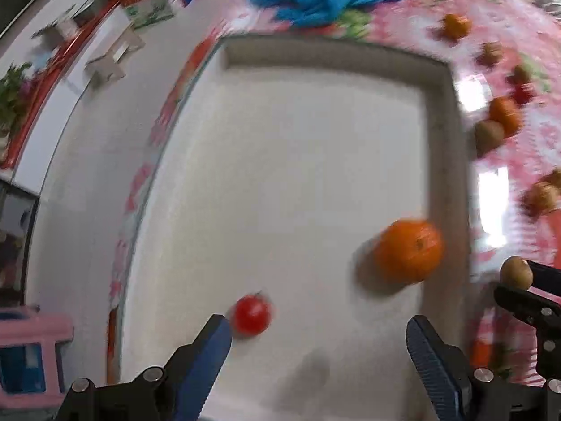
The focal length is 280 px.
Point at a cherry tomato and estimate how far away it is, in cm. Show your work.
Position in the image: (252, 311)
Opposite edges: (252, 294), (252, 335)
Size in pixels = 335 − 294 = 41 px
Real size ≈ 2.5 cm
Depth = focal length × real size ÷ size in pixels = 280 × 2.5 ÷ 41 = 17.1 cm
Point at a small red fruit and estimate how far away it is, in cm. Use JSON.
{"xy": [525, 91], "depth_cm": 20.1}
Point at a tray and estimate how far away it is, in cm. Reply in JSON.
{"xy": [304, 144], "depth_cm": 20.0}
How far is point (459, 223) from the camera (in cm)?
17.4
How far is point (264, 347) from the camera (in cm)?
17.1
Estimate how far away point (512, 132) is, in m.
0.19
